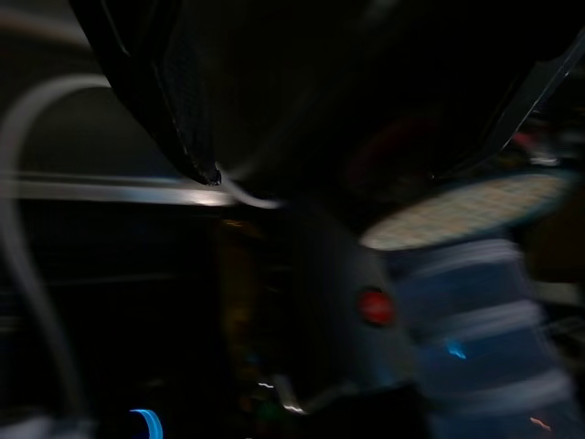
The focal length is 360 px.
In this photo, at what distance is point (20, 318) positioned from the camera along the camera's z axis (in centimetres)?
35.3

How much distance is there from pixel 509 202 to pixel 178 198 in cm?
37.9

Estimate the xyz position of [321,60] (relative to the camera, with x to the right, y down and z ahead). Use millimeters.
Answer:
(30, -156, 336)

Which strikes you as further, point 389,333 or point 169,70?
point 389,333

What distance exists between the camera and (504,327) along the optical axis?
1.763ft

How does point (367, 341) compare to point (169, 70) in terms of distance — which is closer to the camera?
point (169, 70)

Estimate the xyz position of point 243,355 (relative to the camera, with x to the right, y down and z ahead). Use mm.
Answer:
(-61, 169, 476)

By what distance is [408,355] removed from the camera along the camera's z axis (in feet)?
1.359

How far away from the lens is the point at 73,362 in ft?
1.014

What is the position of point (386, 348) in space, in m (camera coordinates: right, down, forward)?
(0.107, 0.135, 0.400)

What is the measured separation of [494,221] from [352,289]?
0.616 ft

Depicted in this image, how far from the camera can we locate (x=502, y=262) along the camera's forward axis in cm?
57.1

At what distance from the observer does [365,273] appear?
424mm

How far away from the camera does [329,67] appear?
0.328m

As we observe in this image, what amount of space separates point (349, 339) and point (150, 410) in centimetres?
26.4

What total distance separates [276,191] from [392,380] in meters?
0.260

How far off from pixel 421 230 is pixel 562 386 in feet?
1.106

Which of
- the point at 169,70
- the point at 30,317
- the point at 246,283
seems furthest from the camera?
the point at 246,283

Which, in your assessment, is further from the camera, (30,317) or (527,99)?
(30,317)

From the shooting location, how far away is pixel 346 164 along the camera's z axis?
40.5cm

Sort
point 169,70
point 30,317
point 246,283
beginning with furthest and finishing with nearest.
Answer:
point 246,283 > point 30,317 > point 169,70

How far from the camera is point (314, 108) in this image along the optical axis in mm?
355

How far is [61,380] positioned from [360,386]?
0.279 meters
